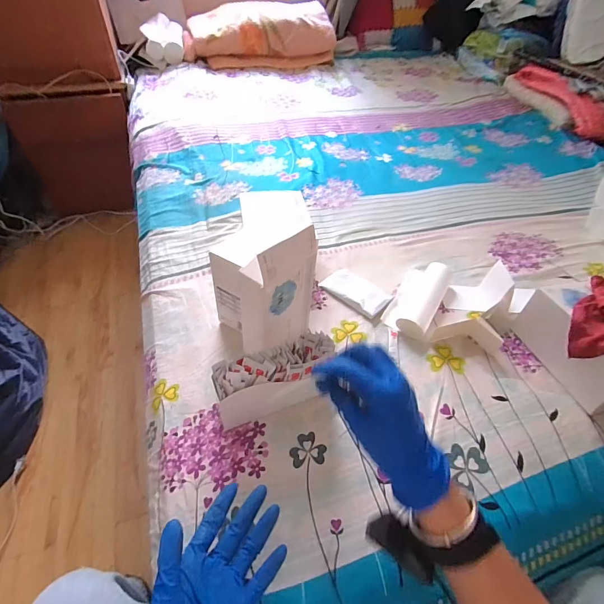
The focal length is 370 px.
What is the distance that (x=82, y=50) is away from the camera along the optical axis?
4.416 ft

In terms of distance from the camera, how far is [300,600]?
389 mm

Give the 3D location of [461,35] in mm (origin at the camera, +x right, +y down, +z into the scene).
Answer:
(798, -1329, 1845)

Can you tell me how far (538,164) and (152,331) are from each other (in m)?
1.283

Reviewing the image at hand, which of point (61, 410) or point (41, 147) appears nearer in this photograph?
point (61, 410)

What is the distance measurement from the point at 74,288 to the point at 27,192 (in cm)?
56.3

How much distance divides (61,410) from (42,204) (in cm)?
107.1

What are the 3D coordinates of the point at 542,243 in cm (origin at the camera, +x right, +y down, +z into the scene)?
(58.2, -14.2, 89.7)

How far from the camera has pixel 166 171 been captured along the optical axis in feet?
3.478

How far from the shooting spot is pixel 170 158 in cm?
111.1

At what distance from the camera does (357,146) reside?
4.108 feet

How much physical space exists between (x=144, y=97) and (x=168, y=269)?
0.997m

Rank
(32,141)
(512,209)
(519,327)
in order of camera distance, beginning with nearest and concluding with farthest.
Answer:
(519,327) < (512,209) < (32,141)

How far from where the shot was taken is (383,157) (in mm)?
1219

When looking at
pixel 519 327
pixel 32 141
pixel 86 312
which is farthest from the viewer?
pixel 32 141

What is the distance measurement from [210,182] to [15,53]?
3.257 ft

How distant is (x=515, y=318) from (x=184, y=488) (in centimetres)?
63.2

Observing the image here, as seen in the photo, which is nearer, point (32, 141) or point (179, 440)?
point (179, 440)

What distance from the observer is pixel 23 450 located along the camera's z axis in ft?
3.262

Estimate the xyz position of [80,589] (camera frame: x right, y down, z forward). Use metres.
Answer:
(-0.263, 0.342, 0.440)

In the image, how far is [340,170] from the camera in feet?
3.635

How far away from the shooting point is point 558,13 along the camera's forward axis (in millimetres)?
1603

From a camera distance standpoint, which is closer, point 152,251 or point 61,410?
point 152,251
